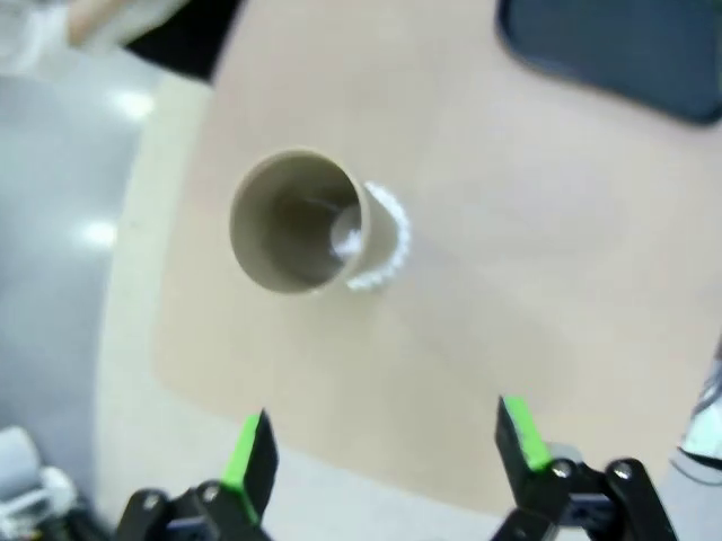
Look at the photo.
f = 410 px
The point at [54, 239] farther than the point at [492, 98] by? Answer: Along the optical axis, the point at [54, 239] is offset behind the point at [492, 98] by 4.4 ft.
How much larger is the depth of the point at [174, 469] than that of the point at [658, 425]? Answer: Relative to the camera, the point at [174, 469] is deeper than the point at [658, 425] by 4.0 ft.
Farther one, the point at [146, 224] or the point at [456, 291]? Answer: Between the point at [146, 224] and the point at [456, 291], the object deeper in the scene is the point at [146, 224].
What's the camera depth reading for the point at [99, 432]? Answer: From the viewpoint of this photo, the point at [99, 432] is 5.5 ft away.
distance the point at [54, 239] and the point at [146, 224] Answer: Straight-line distance, the point at [54, 239] to the point at [146, 224]: 2.2 ft.
